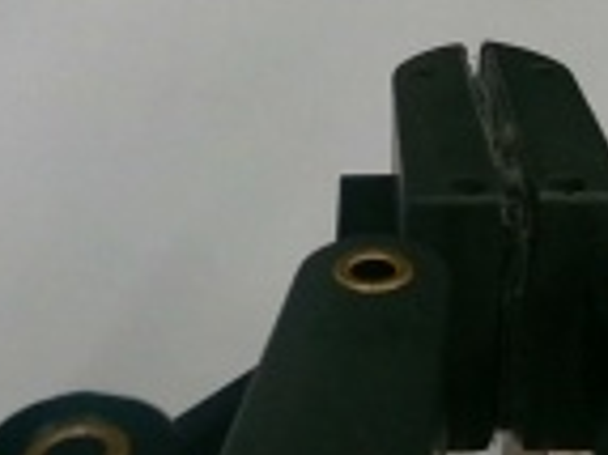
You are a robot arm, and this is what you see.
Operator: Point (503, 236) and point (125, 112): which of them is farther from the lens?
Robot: Measured from the camera, the farther of point (503, 236) and point (125, 112) is point (125, 112).
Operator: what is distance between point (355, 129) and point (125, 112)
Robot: Point (355, 129) and point (125, 112) are 6.1 centimetres apart.
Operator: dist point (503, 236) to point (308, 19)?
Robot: A string stretched from point (503, 236) to point (308, 19) would measure 20.5 centimetres.
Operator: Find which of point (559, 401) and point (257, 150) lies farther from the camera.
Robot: Of the pair point (559, 401) and point (257, 150), the one farther out is point (257, 150).
